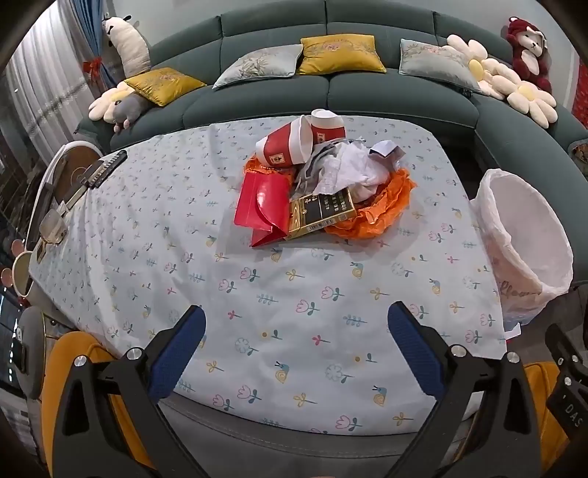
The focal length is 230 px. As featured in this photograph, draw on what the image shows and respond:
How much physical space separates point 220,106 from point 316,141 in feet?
2.546

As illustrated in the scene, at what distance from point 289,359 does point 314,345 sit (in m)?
0.029

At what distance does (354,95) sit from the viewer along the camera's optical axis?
75.1cm

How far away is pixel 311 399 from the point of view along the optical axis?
0.171 m

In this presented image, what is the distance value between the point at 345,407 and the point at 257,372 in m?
0.093

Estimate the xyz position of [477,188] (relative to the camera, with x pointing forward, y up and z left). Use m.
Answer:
(0.850, 0.257, -0.932)

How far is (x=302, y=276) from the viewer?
252 millimetres

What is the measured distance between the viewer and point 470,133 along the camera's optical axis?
692mm

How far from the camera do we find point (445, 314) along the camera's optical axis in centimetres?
19.8

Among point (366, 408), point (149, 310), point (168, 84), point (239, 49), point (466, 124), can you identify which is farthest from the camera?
point (239, 49)

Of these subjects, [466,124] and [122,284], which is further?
[466,124]

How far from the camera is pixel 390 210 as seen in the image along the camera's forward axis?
26.3 centimetres

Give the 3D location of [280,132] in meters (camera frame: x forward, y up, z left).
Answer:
(0.334, 0.170, 0.022)

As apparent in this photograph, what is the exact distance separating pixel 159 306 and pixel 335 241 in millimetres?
242

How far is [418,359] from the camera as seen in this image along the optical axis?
2.85 inches

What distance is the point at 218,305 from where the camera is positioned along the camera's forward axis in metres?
0.242

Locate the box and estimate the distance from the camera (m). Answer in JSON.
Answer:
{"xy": [323, 213], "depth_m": 0.265}

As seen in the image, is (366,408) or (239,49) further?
(239,49)
